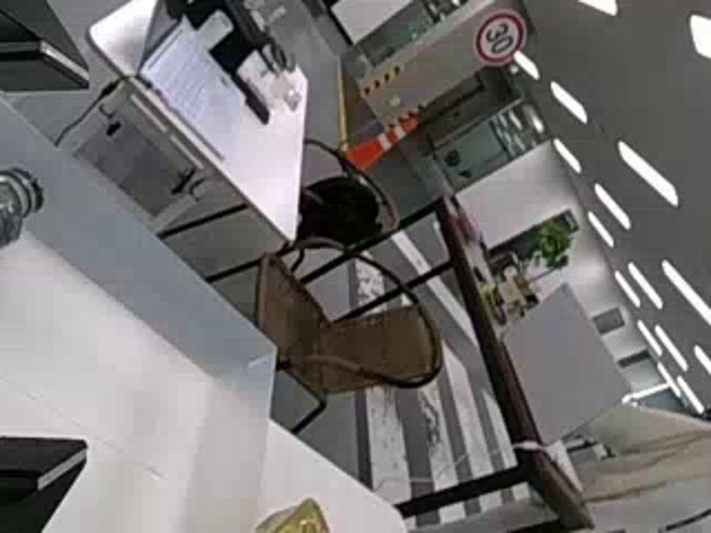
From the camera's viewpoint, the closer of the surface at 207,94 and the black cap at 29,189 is the black cap at 29,189.
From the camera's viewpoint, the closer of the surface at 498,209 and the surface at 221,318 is the surface at 221,318.
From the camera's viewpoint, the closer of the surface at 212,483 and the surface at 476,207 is the surface at 212,483.
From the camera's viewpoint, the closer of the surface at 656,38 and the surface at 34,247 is the surface at 34,247.
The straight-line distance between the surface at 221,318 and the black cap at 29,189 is 8 inches.
